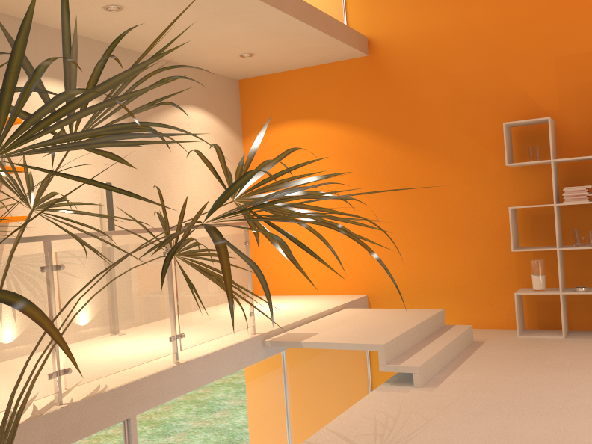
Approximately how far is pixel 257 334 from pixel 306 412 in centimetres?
114

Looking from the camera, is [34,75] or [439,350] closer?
[34,75]

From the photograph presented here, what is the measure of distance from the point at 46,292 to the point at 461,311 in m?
4.57

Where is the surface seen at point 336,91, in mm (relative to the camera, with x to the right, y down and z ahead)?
(452, -1449, 7372)

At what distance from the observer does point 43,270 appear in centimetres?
341

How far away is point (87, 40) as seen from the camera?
5752mm

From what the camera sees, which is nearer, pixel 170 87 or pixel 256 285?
pixel 170 87

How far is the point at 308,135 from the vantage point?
24.8 feet

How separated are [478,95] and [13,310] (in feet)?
16.4

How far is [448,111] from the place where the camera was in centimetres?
681

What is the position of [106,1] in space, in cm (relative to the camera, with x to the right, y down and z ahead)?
(-141, -164, 490)

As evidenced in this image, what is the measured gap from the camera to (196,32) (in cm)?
586

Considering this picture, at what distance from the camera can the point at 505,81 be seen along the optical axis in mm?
6547

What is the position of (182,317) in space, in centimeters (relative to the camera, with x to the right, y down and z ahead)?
(-76, 64, 441)

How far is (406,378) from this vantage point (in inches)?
195

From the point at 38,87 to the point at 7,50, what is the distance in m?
3.44

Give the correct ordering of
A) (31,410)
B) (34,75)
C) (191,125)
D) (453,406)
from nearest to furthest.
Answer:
(34,75) → (31,410) → (453,406) → (191,125)

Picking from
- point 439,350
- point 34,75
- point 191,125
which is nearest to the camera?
point 34,75

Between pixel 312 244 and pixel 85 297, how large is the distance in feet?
13.6

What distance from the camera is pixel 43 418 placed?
3314mm

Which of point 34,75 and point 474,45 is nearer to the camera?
point 34,75

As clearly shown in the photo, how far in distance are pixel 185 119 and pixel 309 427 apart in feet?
11.0

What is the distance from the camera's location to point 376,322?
18.9 ft
